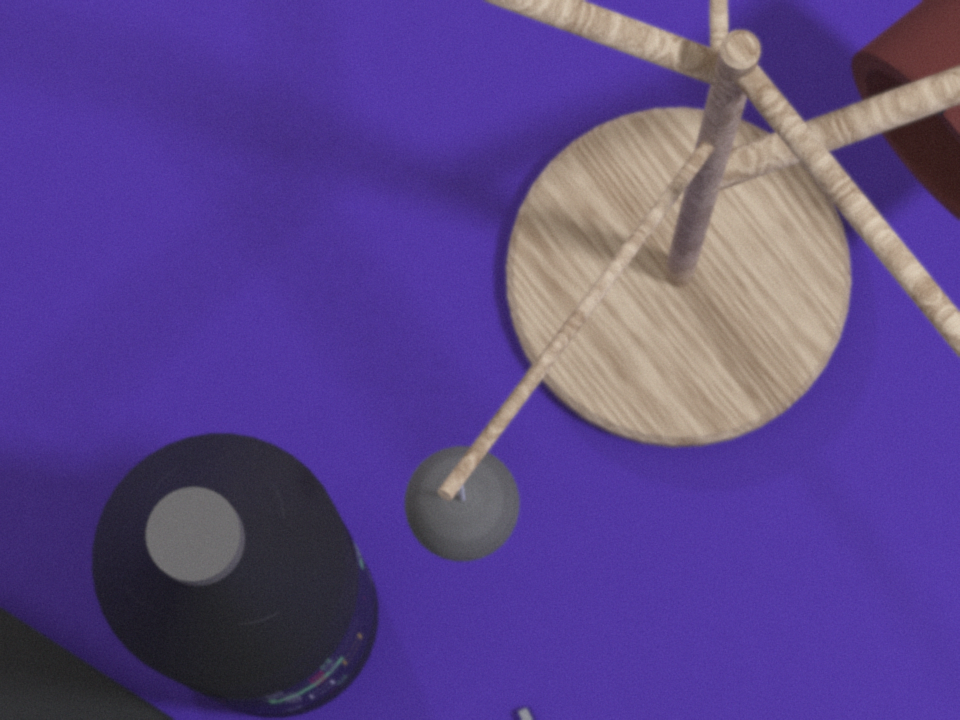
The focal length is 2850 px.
Q: At what distance from the camera does the ball located at x=459, y=518 appear?
A: ~0.97 m
Q: The bottle located at x=235, y=576 or the spot at pixel x=602, y=431: which one is nearer the camera?
A: the bottle located at x=235, y=576
Q: What's the z-distance of the spot at pixel x=716, y=185 from the camera?
A: ~1.04 m
Q: Guess how far the spot at pixel x=913, y=372 is from the lens.
A: ~1.23 m
Q: What's the depth to the spot at pixel x=951, y=294?
A: ~1.23 m
Q: Measure the straight-line distance from the ball located at x=459, y=518 to the bottle located at x=235, y=576.
A: ~0.08 m
Q: Depth estimate for the spot at pixel x=215, y=145, please.
A: ~1.25 m
